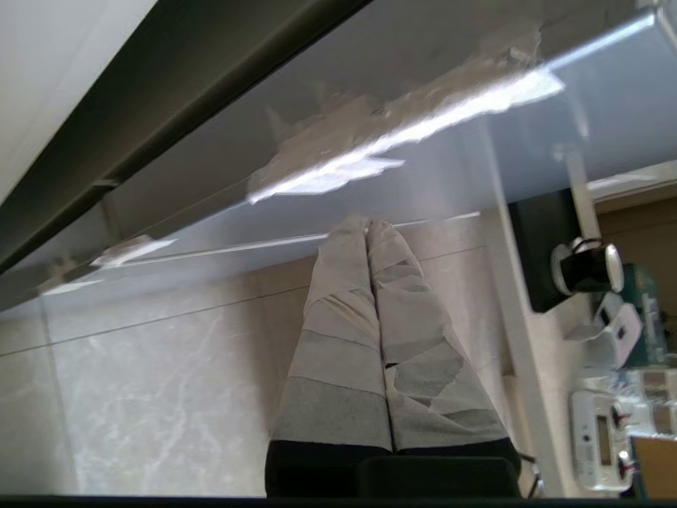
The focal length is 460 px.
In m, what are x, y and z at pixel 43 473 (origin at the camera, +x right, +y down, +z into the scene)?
(-0.657, 0.488, 0.990)

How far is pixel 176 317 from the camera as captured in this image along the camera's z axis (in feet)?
4.223

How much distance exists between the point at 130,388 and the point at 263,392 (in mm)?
411

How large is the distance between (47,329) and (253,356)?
1.910 feet

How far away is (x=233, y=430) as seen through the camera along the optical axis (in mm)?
1325

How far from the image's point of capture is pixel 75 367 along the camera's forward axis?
42.69 inches

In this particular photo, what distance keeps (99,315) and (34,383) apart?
0.207 meters

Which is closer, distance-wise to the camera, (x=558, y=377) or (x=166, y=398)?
(x=558, y=377)

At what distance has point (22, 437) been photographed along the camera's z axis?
97.8cm

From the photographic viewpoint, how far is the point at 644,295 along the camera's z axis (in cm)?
113.2

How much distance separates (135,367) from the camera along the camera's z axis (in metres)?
1.181

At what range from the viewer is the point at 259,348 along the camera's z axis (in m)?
1.456

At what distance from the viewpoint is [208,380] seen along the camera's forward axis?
131.0 cm

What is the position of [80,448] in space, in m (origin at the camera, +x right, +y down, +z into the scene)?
(-0.606, 0.457, 1.050)

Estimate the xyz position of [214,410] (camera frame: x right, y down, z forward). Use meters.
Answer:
(-0.356, 0.450, 1.302)

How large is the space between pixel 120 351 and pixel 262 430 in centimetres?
49.5

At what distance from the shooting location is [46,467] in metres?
0.996

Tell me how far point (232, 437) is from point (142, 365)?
34.2 cm

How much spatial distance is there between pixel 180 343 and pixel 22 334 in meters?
0.382
